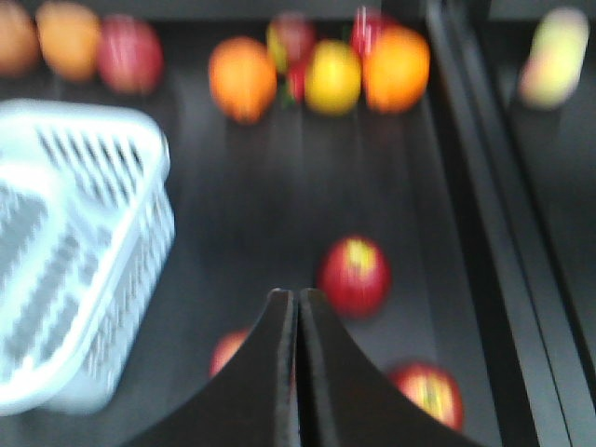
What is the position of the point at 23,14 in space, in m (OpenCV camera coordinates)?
(-0.419, -0.295, 0.704)

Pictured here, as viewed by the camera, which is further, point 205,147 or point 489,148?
point 205,147

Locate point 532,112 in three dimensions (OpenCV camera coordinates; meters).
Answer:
(0.320, -0.134, 0.649)

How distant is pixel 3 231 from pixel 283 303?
0.471 meters

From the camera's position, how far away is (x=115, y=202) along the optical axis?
558 millimetres

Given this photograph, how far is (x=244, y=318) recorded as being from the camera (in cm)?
48.7

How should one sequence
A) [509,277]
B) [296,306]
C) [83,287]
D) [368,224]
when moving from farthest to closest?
[368,224], [83,287], [509,277], [296,306]

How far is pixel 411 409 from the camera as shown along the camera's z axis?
0.229 feet

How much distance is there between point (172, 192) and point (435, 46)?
41.0cm

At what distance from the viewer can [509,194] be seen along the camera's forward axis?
1.643 ft

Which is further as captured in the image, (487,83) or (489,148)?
(487,83)

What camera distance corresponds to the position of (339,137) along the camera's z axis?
63.3 cm

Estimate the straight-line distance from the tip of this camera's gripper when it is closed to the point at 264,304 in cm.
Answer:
38.5

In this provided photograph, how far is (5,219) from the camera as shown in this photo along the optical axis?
1.565ft

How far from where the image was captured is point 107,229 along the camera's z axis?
1.769 feet

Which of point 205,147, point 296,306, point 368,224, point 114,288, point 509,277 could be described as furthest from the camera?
point 205,147

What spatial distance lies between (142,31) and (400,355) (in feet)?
1.776

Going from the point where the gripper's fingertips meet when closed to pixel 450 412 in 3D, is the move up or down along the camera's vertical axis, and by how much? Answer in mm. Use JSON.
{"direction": "down", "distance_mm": 130}

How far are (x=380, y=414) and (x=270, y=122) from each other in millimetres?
606

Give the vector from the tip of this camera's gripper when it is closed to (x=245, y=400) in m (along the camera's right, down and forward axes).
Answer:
(-0.008, -0.001, -0.050)

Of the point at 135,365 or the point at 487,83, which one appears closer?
the point at 135,365

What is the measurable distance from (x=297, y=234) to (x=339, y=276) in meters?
0.113

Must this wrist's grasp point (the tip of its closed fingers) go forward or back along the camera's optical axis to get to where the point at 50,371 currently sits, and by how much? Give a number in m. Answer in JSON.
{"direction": "forward", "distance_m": 0.201}

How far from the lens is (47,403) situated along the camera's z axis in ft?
1.448

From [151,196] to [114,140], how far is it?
0.107 m

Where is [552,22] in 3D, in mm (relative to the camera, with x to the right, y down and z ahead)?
(363, -269, 676)

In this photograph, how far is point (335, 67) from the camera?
0.616m
